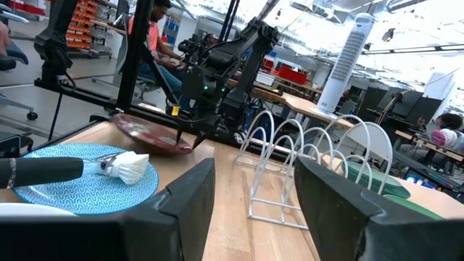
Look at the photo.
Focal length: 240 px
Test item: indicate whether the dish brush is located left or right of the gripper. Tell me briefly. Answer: Left, I think.
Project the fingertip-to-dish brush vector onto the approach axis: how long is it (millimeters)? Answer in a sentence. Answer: The dish brush is 258 mm ahead.
